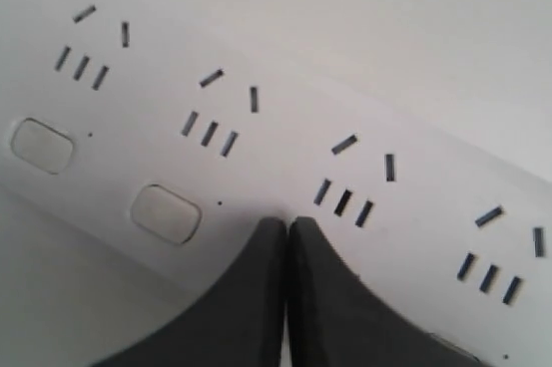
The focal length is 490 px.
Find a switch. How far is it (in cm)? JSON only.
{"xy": [164, 214], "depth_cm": 13.7}
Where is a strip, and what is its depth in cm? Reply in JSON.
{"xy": [291, 136], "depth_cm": 13.6}
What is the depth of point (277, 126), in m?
0.136
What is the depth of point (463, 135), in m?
0.138
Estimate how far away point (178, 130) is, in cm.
13.8
